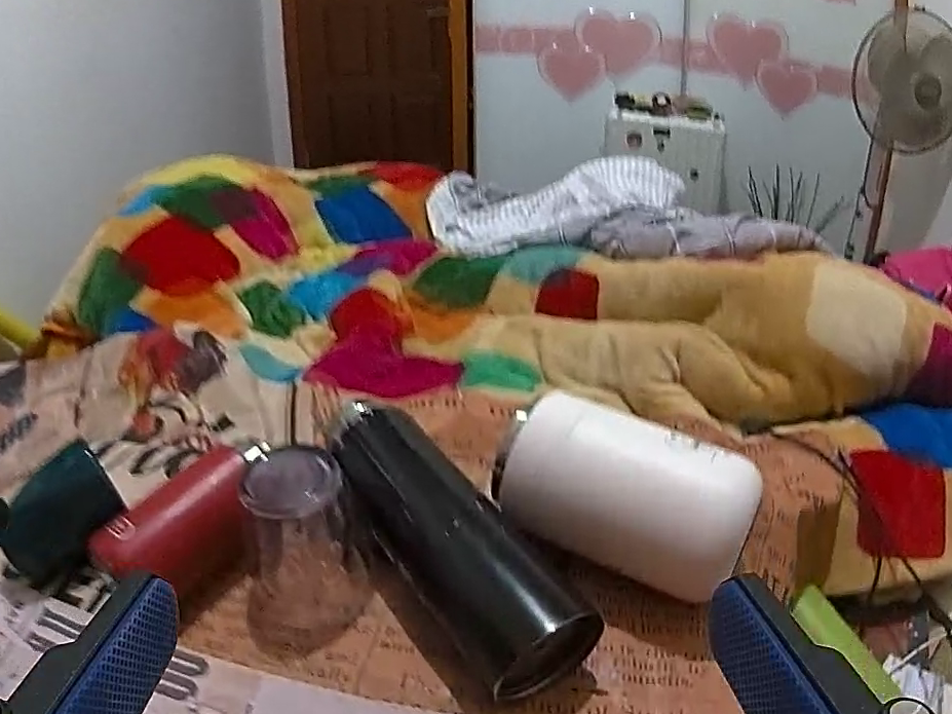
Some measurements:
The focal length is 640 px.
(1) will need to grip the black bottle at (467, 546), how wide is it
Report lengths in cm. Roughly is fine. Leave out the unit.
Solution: 6
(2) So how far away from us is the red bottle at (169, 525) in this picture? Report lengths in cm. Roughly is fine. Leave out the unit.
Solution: 32
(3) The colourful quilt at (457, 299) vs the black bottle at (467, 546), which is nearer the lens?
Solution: black bottle
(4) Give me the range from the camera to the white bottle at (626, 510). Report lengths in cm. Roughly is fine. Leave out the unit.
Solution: 31
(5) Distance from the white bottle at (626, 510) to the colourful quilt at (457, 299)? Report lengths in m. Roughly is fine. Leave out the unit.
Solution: 0.56
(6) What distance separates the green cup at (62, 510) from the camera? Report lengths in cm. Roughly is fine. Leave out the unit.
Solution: 35
